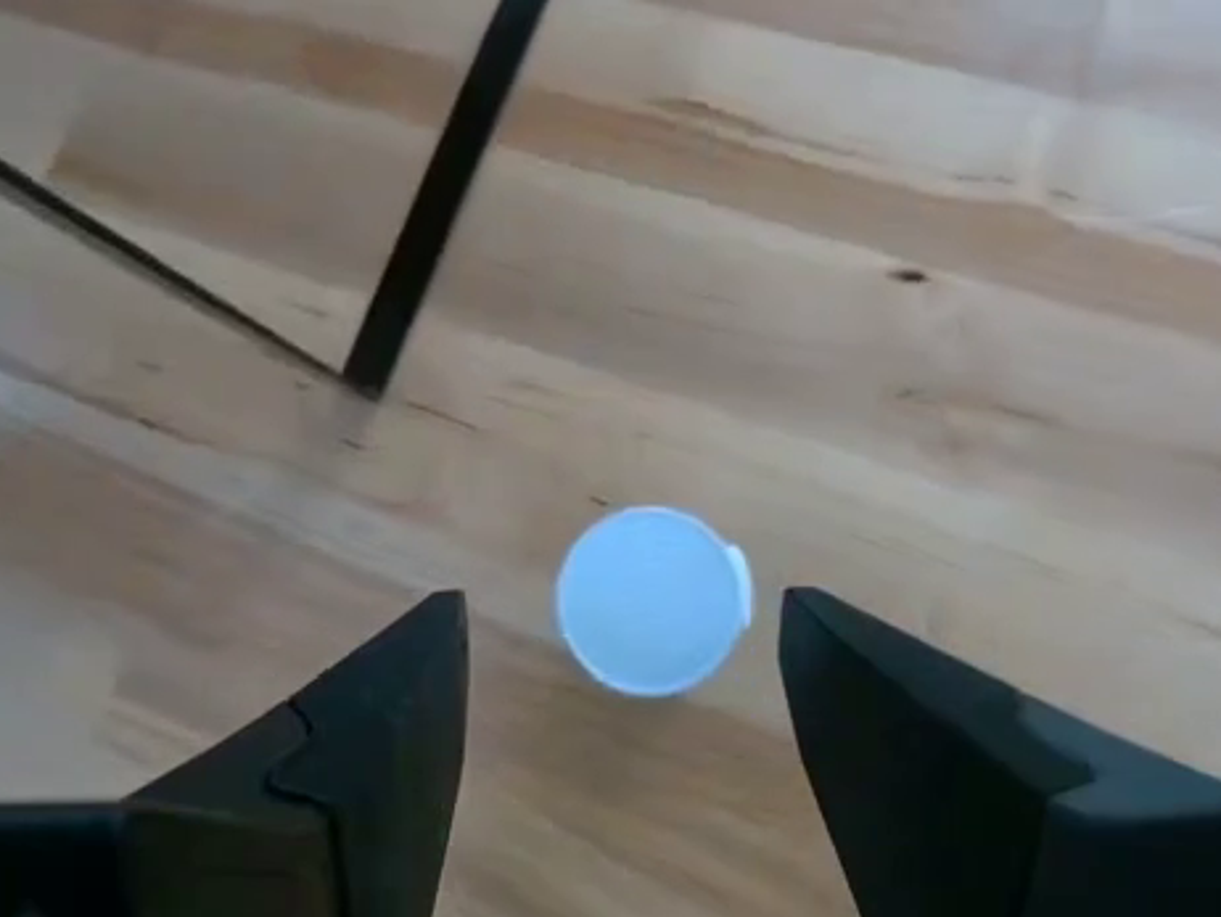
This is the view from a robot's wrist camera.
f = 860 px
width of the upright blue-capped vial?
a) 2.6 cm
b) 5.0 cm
a) 2.6 cm
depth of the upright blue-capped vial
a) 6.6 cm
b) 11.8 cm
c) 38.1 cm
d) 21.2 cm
b) 11.8 cm
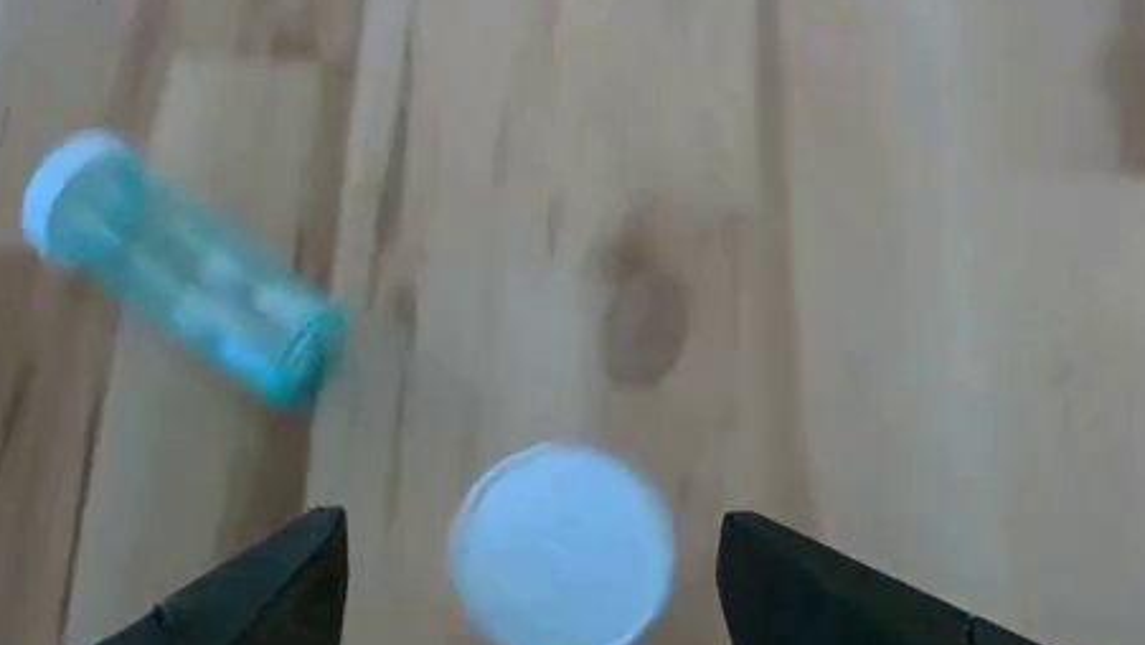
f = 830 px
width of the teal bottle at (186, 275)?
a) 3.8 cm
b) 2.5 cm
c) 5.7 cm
b) 2.5 cm
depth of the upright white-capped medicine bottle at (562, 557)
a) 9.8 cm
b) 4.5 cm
a) 9.8 cm
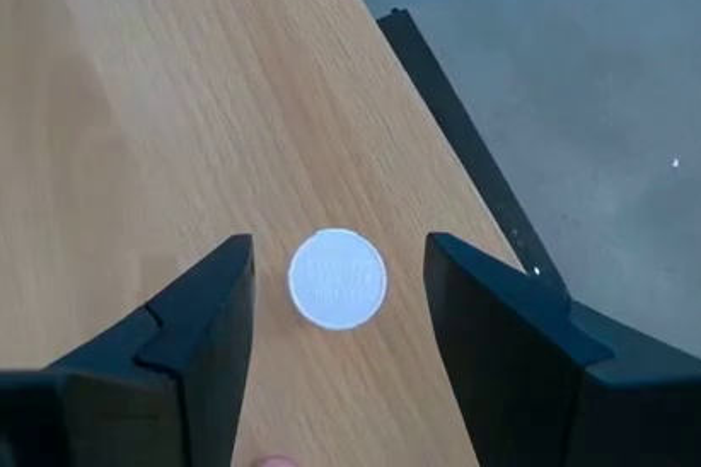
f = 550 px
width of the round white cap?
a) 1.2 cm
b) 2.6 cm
b) 2.6 cm
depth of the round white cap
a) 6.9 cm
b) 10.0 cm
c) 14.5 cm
c) 14.5 cm
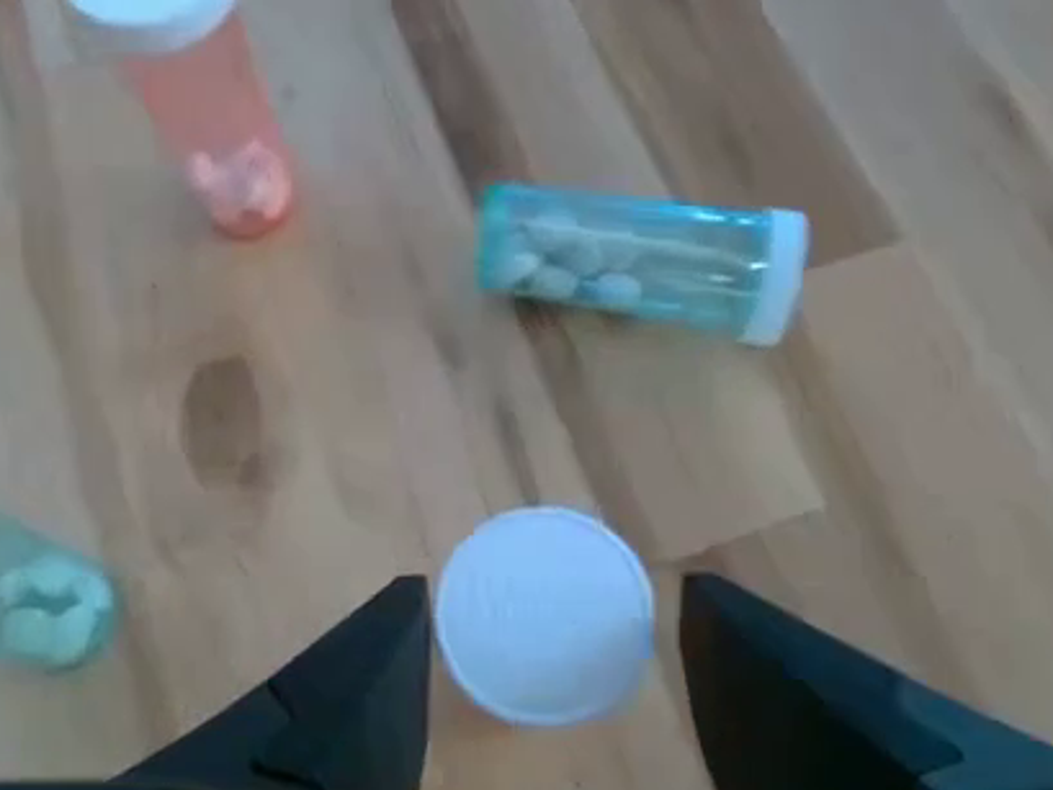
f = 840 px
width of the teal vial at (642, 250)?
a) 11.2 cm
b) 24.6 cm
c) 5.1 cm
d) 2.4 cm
d) 2.4 cm
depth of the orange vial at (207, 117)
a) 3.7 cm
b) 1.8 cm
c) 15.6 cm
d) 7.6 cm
c) 15.6 cm
